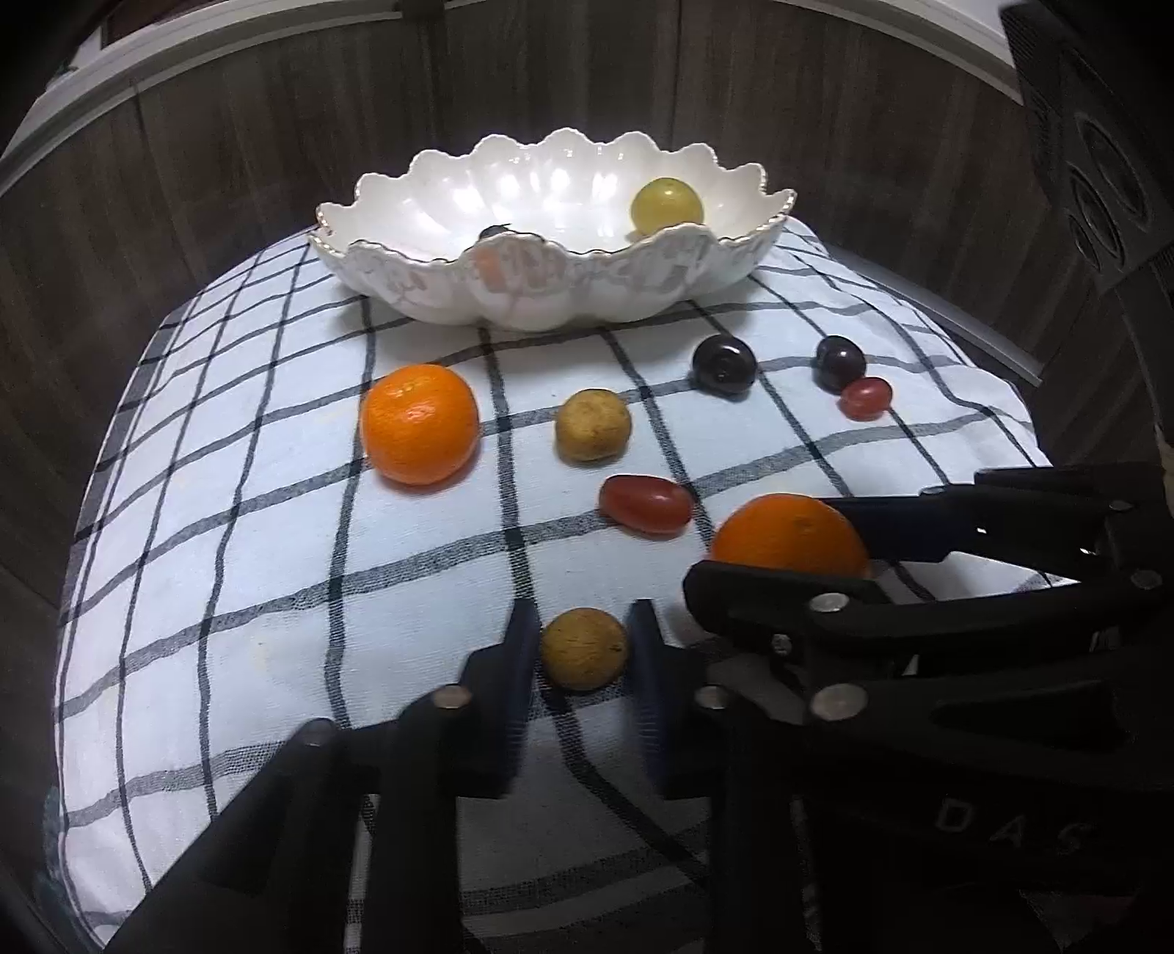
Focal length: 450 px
**Looking at the green grape, would the small brown round fruit at pixel x=584, y=650 have to come closer to the camera or go farther from it to end up there?**
farther

**So in this shot, is the red oblong fruit at pixel x=646, y=505 right or left of the checked cloth at pixel x=221, y=514?**
right

**Along the camera's depth axis, is the green grape farther or closer than the checked cloth at pixel x=221, y=514?**
farther

**Does sliding the white scalloped bowl at pixel x=558, y=254 across to the green grape bring it closer to the camera or take it farther from the camera?**
farther

**in the image, relative to the checked cloth at pixel x=221, y=514, is the green grape left or right?**
right

**in the photo, does the white scalloped bowl at pixel x=558, y=254 have to go down or up to get to the checked cloth at pixel x=221, y=514?**
down

**Toward which side of the frame must the checked cloth at pixel x=221, y=514 be moved to get to the small brown round fruit at pixel x=584, y=650? Say left or right.**
right

**Can you tell me if the white scalloped bowl at pixel x=558, y=254 is right or left of the checked cloth at pixel x=221, y=514 in this shot?**
right

